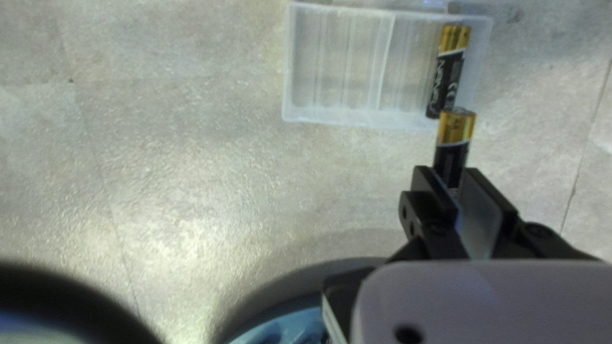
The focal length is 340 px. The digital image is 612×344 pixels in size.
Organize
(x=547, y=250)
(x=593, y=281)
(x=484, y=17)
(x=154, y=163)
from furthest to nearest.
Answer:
1. (x=154, y=163)
2. (x=484, y=17)
3. (x=547, y=250)
4. (x=593, y=281)

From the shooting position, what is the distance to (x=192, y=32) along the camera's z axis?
18.1 centimetres

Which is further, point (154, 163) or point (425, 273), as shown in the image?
point (154, 163)

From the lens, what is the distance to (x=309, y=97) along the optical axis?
196 millimetres

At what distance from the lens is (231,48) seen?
184 millimetres

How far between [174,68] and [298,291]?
0.17 meters

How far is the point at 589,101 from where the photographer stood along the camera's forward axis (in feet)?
0.66

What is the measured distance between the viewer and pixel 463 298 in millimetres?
69

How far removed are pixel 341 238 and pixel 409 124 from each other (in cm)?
8.9

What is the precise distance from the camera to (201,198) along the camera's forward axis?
0.22 meters

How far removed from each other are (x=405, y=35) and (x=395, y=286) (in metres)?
0.15

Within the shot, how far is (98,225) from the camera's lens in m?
0.22

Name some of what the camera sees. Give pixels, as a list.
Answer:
- see-through container (338, 70)

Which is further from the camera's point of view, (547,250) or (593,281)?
(547,250)

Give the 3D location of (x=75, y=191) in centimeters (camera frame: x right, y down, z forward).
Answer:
(-14.4, 1.5, 21.3)

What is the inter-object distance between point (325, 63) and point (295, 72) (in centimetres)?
1.7

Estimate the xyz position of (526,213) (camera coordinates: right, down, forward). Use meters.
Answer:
(0.154, 0.031, 0.231)

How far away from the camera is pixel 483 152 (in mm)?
213
